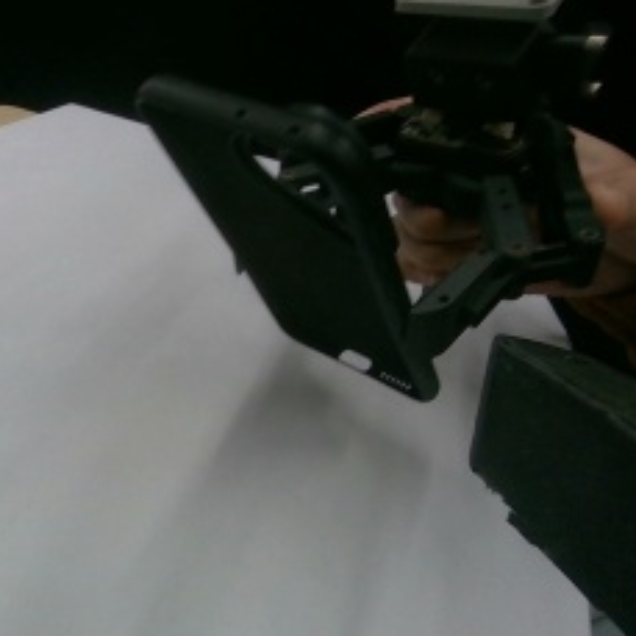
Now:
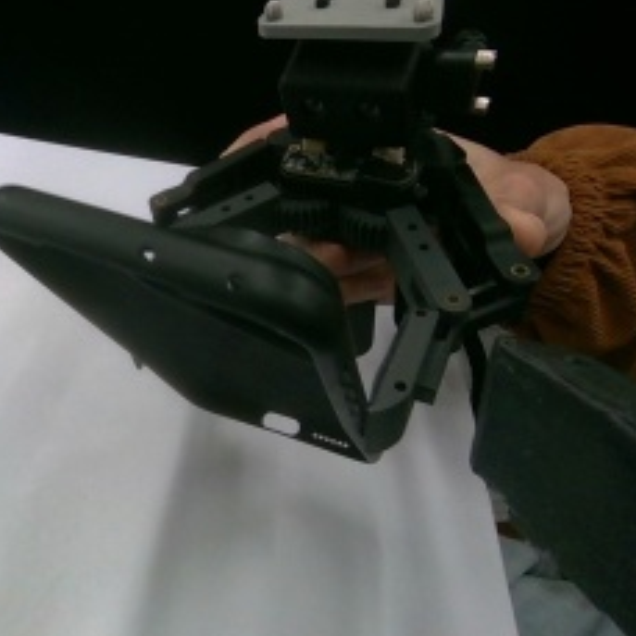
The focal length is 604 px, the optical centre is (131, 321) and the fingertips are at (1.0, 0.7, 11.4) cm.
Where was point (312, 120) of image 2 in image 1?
[431, 89]
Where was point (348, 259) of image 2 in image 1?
[446, 224]
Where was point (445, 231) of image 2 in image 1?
[542, 210]
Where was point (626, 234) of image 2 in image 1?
out of view
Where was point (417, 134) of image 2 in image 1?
[533, 118]
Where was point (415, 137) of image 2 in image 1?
[530, 120]
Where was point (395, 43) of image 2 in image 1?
[513, 22]
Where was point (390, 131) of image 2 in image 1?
[501, 107]
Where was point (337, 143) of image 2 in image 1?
[453, 115]
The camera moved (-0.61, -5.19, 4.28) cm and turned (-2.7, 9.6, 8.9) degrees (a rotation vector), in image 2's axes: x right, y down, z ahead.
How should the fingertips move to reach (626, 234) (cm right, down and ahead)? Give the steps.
Match in image 1: out of view, so can't triangulate
Depth ~ 26.7 cm
Right of the camera ~ 22.1 cm
Down from the camera ~ -3.9 cm
Offset = (right, down, depth) - fingertips = (22.1, -3.9, 26.7) - (1.0, 0.7, 11.4) = (21.1, -4.6, 15.3) cm
Would closing now pinch that exact spot? no
